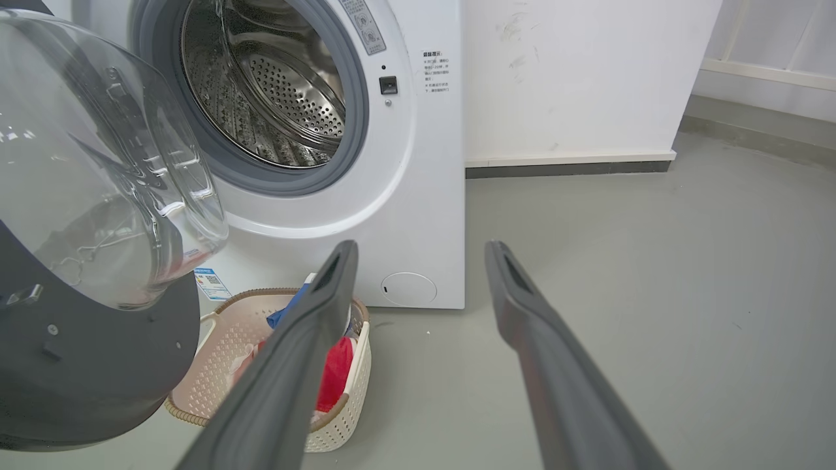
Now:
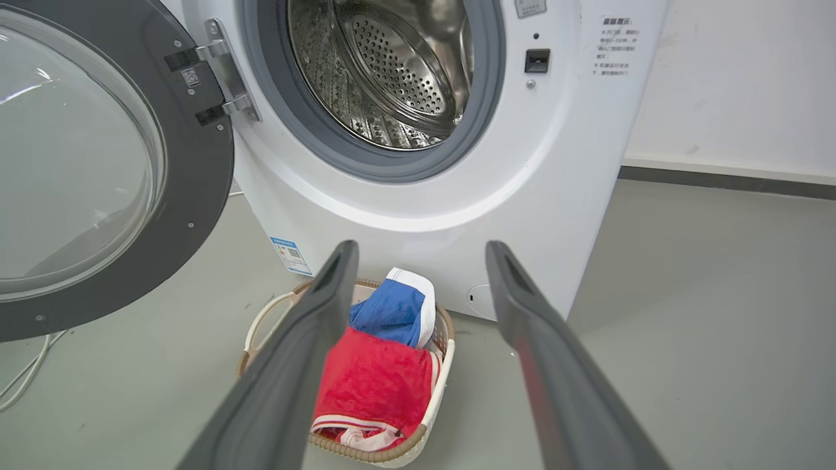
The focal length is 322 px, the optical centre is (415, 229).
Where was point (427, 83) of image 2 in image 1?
[326, 110]
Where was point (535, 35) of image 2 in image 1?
[383, 66]
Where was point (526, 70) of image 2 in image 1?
[382, 93]
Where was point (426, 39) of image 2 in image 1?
[318, 73]
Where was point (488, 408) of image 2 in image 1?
[411, 382]
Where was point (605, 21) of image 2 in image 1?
[424, 54]
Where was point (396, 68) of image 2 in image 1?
[296, 99]
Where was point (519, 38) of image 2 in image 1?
[372, 70]
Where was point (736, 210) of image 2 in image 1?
[594, 191]
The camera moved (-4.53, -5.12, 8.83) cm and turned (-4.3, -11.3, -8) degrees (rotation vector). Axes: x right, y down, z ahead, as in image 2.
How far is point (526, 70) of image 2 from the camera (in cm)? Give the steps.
In image 1: (382, 93)
Lens distortion: small
Corrected for the turn = (382, 93) rotated by (4.3, 11.3, 8) degrees = (467, 64)
Disparity in x = 467 − 526 = -59 px
Pixels from centre = 467 − 415 = 52 px
Depth = (focal length × move right − pixels from centre × move ahead) ÷ disparity = (322 × (-4.53) − 52 × 8.83) ÷ (-59) = (-1458.66 − 459.16) ÷ (-59) = -1917.82 ÷ (-59) = 32.5 cm
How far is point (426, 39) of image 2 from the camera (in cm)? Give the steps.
In image 1: (318, 73)
Lens distortion: small
Corrected for the turn = (318, 73) rotated by (4.3, 11.3, 8) degrees = (406, 40)
Disparity in x = 406 − 426 = -20 px
Pixels from centre = 406 − 415 = -9 px
Depth = (focal length × move right − pixels from centre × move ahead) ÷ disparity = (322 × (-4.53) − (-9) × 8.83) ÷ (-20) = (-1458.66 − (-79.47)) ÷ (-20) = -1379.19 ÷ (-20) = 69.0 cm
